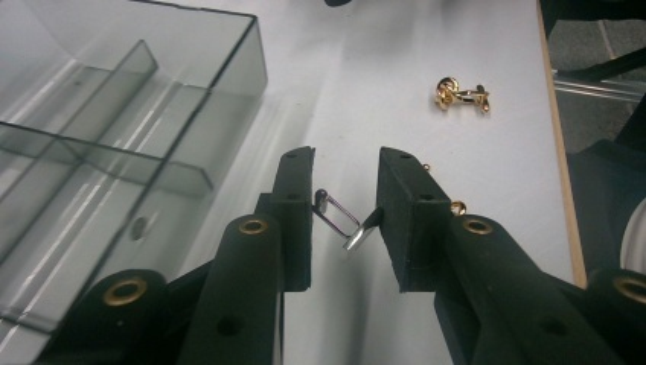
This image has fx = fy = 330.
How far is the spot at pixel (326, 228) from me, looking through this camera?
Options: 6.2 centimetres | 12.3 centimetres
12.3 centimetres
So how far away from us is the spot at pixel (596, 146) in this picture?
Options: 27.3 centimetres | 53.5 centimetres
27.3 centimetres
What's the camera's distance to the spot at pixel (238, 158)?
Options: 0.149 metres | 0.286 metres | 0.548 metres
0.149 metres
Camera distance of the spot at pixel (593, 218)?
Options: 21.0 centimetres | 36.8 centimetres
21.0 centimetres
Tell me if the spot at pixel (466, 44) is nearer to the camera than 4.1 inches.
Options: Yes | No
No
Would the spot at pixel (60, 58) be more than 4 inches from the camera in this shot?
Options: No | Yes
Yes
